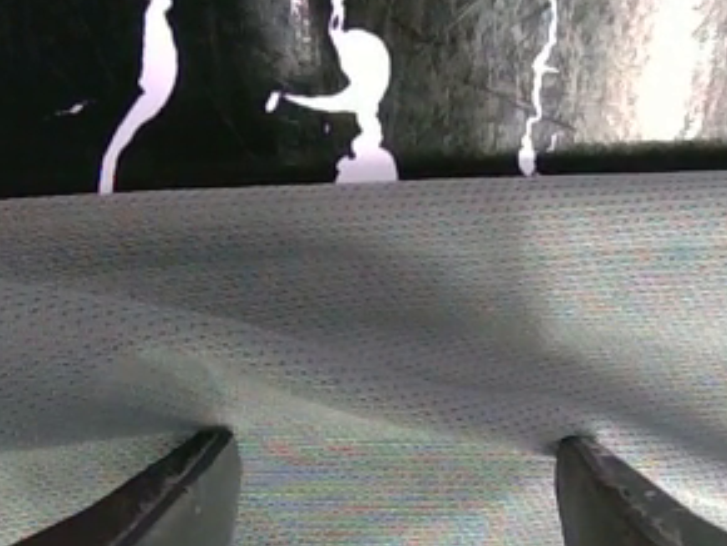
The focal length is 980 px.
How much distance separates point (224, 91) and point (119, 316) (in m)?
0.031

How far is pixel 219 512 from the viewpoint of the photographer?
14.0cm

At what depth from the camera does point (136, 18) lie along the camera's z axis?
11.6 centimetres

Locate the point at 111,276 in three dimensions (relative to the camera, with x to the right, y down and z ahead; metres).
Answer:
(-0.032, 0.001, 0.125)

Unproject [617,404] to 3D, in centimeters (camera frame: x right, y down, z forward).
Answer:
(3.9, 2.0, 14.8)

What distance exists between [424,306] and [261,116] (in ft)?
0.113

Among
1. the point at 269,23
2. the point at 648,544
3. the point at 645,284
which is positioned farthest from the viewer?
the point at 645,284

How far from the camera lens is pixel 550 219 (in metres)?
0.135

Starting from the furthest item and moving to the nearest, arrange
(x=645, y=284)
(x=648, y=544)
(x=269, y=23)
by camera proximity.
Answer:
(x=645, y=284), (x=269, y=23), (x=648, y=544)

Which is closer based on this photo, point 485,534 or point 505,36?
point 505,36

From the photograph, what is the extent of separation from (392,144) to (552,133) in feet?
0.075

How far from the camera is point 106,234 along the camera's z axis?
0.124 m

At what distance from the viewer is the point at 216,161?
0.127 metres

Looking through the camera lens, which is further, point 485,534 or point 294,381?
point 485,534

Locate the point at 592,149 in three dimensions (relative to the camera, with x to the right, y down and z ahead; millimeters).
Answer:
(33, -17, 139)

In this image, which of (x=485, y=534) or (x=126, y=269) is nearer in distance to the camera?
(x=126, y=269)

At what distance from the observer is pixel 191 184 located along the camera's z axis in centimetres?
12.8

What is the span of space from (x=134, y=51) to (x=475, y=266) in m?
0.052

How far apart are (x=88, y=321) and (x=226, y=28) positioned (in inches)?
1.57

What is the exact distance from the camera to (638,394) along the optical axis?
0.487 ft

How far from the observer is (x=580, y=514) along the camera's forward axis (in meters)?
0.134

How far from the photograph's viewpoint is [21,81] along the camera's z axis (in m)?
0.117

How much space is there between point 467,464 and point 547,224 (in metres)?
0.041
